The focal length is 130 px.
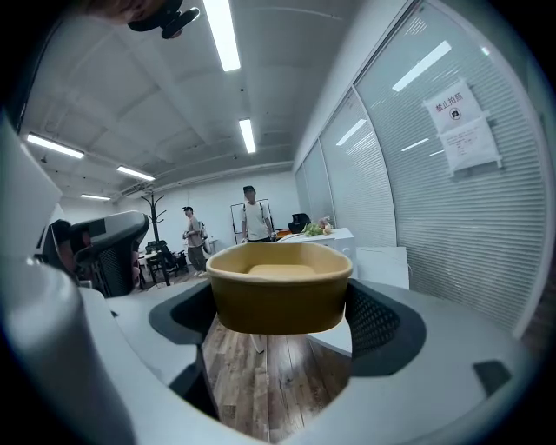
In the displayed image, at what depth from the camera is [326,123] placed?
174.5cm

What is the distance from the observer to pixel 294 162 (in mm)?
4204

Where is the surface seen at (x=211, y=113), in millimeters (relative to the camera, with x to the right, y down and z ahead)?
(-1712, -2730, 2585)

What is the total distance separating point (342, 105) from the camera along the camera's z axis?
4.154ft

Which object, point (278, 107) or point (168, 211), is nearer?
point (278, 107)

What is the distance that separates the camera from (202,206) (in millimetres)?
4650

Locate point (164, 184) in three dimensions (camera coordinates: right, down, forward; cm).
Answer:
(-480.3, -150.4, 441.1)

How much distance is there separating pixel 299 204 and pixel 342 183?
9.684 feet

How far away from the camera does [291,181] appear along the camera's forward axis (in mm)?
4767

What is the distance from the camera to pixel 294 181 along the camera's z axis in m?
4.772

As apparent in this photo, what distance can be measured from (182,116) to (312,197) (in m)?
4.035

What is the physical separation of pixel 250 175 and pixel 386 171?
4409 mm

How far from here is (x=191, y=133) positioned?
10.311ft

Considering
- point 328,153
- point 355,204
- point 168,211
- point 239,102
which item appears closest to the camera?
point 355,204

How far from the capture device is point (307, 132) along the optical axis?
99.21 inches

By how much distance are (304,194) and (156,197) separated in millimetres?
6189

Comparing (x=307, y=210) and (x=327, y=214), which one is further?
(x=307, y=210)
